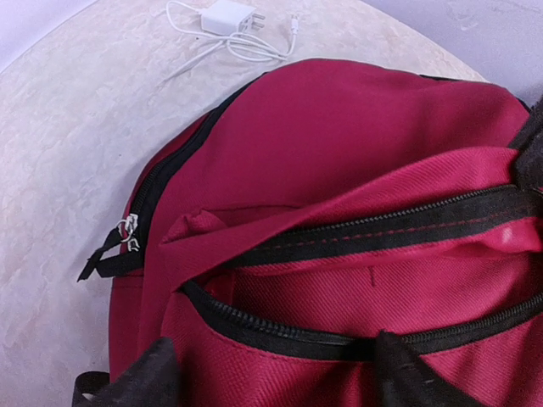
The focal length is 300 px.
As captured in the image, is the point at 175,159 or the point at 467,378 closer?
the point at 467,378

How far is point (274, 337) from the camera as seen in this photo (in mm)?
78

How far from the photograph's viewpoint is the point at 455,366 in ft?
0.27

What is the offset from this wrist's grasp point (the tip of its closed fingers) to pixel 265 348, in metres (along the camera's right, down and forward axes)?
(-0.003, -0.010, -0.017)

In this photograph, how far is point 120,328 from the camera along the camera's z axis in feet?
0.45

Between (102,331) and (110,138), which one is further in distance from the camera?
(110,138)

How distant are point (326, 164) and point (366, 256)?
0.197 ft

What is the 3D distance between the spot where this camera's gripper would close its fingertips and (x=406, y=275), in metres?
0.05

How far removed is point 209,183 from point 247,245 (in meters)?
0.07

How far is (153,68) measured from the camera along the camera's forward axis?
0.950ft

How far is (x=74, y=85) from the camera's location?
273 mm

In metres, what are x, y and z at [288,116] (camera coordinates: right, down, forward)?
(0.009, -0.048, 0.160)

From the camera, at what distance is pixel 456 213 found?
0.293 ft

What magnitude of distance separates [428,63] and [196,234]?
1.342 ft

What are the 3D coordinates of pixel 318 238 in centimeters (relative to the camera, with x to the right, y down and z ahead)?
(1.5, 1.1, 9.4)

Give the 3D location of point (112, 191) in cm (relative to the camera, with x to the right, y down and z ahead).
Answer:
(-13.6, -1.1, 23.0)

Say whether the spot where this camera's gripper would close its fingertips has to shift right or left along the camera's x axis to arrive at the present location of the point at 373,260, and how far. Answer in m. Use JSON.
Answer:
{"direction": "right", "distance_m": 0.031}

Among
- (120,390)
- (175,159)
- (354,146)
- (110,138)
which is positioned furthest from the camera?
(110,138)

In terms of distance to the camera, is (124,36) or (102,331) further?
(124,36)

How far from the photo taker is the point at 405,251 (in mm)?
90

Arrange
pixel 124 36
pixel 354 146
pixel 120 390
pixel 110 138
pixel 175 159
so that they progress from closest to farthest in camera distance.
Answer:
pixel 120 390, pixel 354 146, pixel 175 159, pixel 110 138, pixel 124 36

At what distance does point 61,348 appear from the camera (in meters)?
0.17

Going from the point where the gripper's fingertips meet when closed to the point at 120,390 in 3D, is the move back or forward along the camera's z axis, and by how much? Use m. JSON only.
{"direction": "back", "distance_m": 0.036}

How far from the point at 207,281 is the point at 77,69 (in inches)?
13.39

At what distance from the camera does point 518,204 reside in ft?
0.29

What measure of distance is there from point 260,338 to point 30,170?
0.29m

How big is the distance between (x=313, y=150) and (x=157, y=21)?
331 mm
